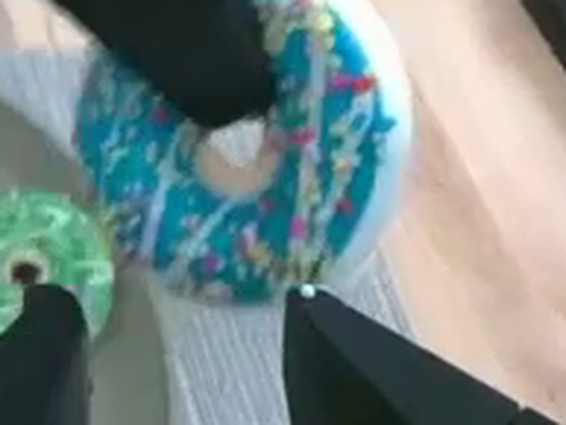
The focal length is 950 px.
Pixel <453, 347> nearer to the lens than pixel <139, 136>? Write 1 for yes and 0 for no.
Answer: 0
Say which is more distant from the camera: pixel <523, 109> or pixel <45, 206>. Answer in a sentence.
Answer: For pixel <523, 109> versus pixel <45, 206>, the deeper object is pixel <523, 109>.
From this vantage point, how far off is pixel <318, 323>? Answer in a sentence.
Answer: Pixel <318, 323> appears at a camera distance of 10 centimetres.
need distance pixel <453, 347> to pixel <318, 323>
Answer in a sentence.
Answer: The distance separating pixel <453, 347> and pixel <318, 323> is roughly 26 centimetres.
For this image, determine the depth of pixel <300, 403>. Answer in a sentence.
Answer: From where the picture was taken, pixel <300, 403> is about 10 centimetres away.
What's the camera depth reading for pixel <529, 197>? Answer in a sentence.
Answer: The camera sees pixel <529, 197> at a depth of 41 centimetres.
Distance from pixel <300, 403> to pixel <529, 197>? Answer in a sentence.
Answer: The estimated distance from pixel <300, 403> to pixel <529, 197> is 32 centimetres.
